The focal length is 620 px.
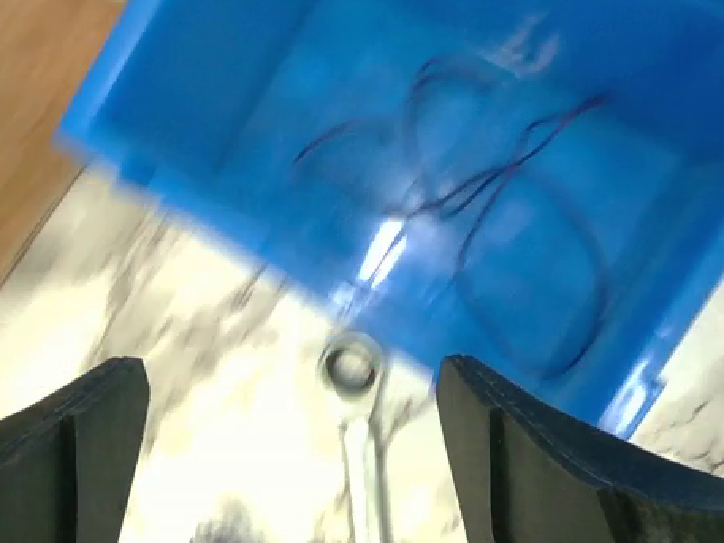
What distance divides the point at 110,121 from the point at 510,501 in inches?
7.53

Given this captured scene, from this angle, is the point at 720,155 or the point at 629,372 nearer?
the point at 629,372

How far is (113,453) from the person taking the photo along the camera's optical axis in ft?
0.390

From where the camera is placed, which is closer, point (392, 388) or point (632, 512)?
point (632, 512)

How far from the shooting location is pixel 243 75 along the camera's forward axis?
29.1cm

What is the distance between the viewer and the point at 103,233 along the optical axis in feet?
1.083

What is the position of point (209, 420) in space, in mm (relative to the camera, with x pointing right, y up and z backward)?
(-80, -78, -320)

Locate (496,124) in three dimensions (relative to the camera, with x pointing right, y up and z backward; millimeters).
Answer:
(64, 71, -307)

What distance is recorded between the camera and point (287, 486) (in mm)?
314

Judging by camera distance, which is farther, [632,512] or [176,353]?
[176,353]

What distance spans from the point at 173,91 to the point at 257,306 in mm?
118

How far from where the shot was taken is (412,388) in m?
0.310

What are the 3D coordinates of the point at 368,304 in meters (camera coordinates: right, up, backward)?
(0.002, -0.011, -0.208)

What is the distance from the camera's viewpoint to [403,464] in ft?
1.012

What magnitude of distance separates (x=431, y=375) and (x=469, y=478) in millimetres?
78

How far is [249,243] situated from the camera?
208 millimetres

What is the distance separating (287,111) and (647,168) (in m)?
0.174

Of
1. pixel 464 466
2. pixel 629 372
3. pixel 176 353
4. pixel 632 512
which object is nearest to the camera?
pixel 632 512

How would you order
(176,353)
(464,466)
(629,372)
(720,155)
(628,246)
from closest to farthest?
1. (464,466)
2. (629,372)
3. (720,155)
4. (628,246)
5. (176,353)

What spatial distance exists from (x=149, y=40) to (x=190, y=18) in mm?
22

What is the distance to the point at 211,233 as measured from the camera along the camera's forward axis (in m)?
0.211

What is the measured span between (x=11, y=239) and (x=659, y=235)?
1.069 feet

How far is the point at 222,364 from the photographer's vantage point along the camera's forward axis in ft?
1.051
